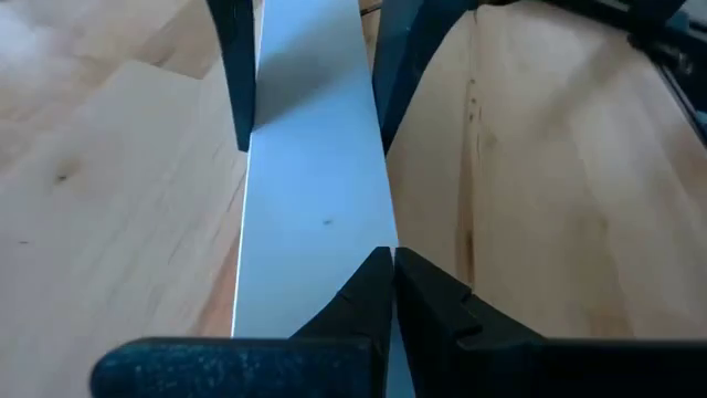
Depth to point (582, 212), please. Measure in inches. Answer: Close to 8.4 in.
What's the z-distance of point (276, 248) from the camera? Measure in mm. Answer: Its depth is about 106 mm.
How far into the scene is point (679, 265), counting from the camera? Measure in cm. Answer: Around 20.8 cm.
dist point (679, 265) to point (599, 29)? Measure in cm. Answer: Estimated: 30.0 cm.
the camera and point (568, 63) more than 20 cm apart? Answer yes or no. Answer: Yes
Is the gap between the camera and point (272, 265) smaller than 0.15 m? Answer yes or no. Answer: Yes
